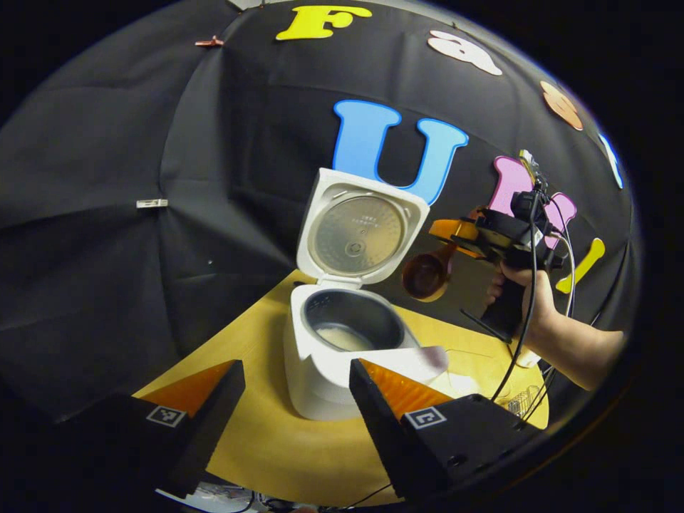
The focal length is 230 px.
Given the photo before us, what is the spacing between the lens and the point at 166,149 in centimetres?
42.7

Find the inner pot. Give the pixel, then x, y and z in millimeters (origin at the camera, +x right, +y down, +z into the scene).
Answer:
(353, 323), at (31, 182, 526)

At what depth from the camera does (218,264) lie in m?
0.71

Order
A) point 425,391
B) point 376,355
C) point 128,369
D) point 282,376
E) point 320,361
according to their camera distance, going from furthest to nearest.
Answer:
point 128,369, point 282,376, point 376,355, point 320,361, point 425,391

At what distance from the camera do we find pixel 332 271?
1.600 ft

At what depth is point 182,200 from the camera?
0.54 metres

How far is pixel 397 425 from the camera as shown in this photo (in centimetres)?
6.8

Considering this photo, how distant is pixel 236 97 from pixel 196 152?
0.23 meters

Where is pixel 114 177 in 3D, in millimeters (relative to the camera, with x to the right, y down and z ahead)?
(-537, -235, 313)

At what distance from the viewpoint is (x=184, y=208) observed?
0.55 metres

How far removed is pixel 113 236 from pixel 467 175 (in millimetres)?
923

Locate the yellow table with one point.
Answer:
(284, 442)

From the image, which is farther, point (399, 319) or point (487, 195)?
point (487, 195)

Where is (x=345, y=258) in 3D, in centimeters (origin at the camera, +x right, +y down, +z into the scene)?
(0.7, 0.6, 48.2)

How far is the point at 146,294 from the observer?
496mm

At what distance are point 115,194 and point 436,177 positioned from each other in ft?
2.65

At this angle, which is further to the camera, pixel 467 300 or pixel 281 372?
pixel 467 300

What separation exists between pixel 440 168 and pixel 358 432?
0.66 metres

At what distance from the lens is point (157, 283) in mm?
530

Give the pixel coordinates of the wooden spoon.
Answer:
(426,273)
